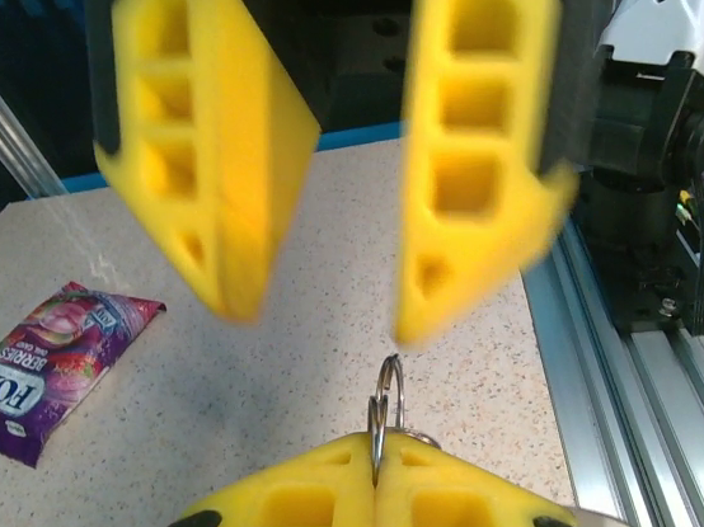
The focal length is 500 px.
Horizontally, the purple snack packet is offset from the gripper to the left.
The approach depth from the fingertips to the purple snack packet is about 24.5 centimeters.
